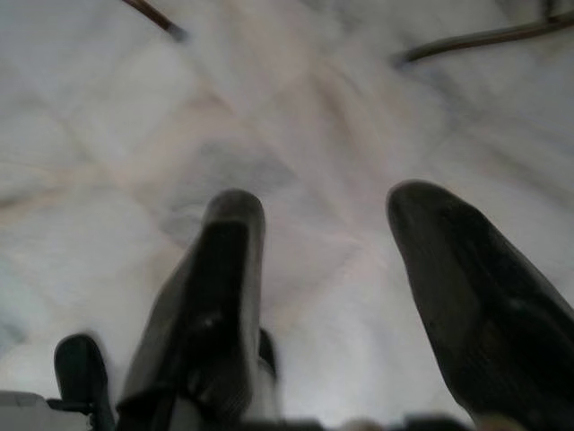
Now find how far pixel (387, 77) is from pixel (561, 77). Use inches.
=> ~17.0 in
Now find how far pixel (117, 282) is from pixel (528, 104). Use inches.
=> ~38.2 in
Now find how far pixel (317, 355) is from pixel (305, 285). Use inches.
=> ~4.8 in
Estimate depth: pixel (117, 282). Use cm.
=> Around 64.1 cm.
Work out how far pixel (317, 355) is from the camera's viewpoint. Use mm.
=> Approximately 631 mm.
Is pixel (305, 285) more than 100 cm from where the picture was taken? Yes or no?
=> No.
